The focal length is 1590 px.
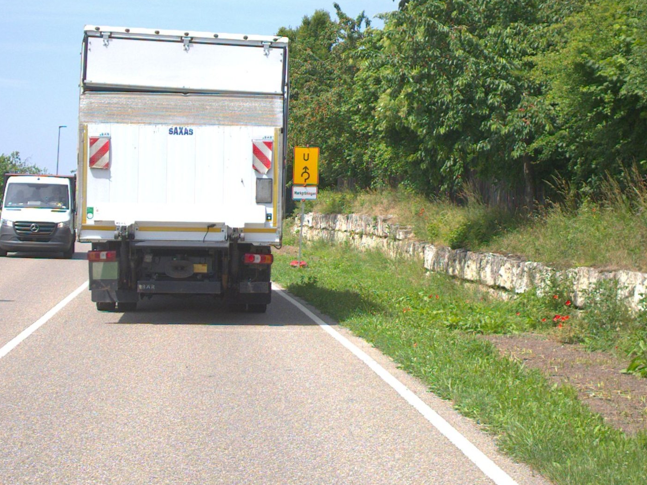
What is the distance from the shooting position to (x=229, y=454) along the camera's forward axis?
9.77m

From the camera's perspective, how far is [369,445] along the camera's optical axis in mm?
10223

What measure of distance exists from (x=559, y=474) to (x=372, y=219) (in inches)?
1448

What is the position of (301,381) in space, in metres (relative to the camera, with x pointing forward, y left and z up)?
(13.79, 0.19, -1.20)

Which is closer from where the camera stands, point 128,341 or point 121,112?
point 128,341

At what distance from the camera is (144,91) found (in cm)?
1956

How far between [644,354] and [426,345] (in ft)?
7.43

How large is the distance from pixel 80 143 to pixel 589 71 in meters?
8.44

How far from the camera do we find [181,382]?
1361cm

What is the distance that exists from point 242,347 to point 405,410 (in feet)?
17.4

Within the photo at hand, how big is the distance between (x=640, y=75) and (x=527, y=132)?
4.48 meters

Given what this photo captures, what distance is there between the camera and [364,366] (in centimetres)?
1528

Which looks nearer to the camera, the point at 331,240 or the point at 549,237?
the point at 549,237

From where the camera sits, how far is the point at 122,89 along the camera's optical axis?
19798 mm

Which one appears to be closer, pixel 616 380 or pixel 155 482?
pixel 155 482

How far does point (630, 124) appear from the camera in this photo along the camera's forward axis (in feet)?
78.4

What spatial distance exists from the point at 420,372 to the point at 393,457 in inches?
192

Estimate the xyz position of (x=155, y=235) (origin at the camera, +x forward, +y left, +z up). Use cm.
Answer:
(1928, 204, 9)

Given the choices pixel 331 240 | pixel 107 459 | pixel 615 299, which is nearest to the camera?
pixel 107 459

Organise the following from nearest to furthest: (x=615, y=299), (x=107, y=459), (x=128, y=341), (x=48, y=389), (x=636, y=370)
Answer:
(x=107, y=459) < (x=48, y=389) < (x=636, y=370) < (x=128, y=341) < (x=615, y=299)

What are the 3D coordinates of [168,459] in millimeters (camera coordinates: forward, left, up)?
(9584, 932, -1295)

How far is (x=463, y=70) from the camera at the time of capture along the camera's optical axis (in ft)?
94.1

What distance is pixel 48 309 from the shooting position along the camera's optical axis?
2218cm
